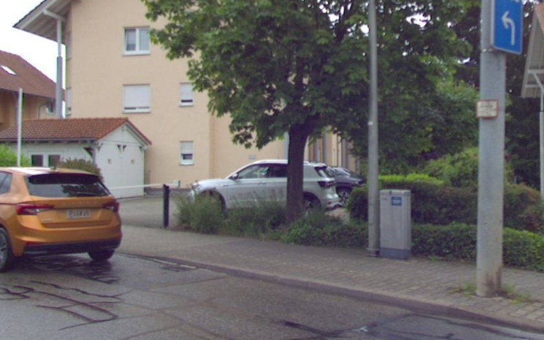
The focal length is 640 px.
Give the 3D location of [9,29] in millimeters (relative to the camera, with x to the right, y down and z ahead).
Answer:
(-12648, -6630, 31688)

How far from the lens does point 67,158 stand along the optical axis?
2672 cm

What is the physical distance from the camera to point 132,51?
105 ft

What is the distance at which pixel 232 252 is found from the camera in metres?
10.9

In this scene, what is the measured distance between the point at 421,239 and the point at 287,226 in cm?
348

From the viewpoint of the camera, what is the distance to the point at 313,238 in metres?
11.7

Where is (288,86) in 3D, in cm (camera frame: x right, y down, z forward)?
(33, -161, 1267)

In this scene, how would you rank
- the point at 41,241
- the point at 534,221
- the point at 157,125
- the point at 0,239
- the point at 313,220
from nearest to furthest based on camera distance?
the point at 41,241, the point at 0,239, the point at 534,221, the point at 313,220, the point at 157,125

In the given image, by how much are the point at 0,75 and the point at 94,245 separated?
189ft

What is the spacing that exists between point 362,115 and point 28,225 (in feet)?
17.7

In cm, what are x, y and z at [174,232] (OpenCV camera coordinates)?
(-204, 128, 1380)

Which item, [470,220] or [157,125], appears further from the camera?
[157,125]

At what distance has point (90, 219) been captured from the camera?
8675 mm

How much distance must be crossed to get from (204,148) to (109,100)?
5.44m

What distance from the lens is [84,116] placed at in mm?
32238

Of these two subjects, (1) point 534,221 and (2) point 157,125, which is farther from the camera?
(2) point 157,125

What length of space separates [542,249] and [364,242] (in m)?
3.06

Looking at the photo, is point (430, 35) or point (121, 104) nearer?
point (430, 35)

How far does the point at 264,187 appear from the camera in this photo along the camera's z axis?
54.9ft

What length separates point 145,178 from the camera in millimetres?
31415

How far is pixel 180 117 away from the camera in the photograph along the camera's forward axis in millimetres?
30993

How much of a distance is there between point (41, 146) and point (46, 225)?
67.3 feet

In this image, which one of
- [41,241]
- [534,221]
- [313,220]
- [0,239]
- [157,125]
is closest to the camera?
[41,241]
